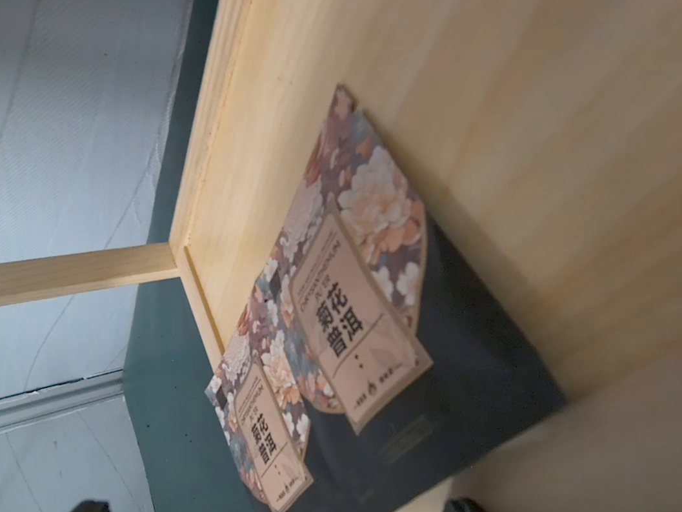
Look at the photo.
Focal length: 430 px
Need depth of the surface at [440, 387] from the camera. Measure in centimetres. 9.9 centimetres or so.
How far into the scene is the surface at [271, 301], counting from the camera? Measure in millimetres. 152 millimetres or so.
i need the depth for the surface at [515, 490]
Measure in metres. 0.090 metres.
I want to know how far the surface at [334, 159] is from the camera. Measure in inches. 4.9 inches, roughly.
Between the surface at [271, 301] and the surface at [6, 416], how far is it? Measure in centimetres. Looks like 60.3 centimetres.
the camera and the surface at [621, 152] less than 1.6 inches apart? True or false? false
